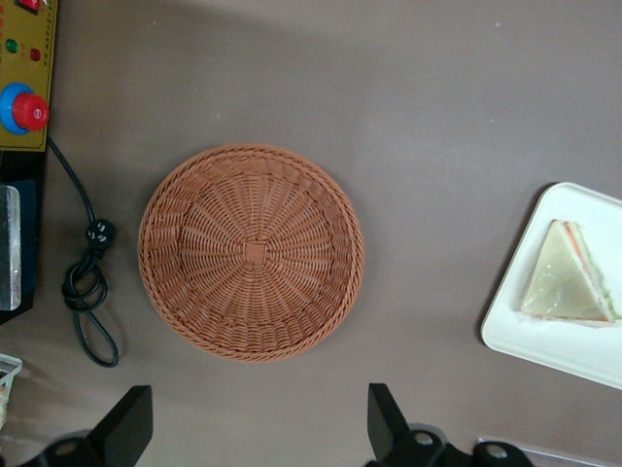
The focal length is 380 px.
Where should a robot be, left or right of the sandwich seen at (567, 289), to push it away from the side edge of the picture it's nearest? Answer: right
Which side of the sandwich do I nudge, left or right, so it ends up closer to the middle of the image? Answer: right
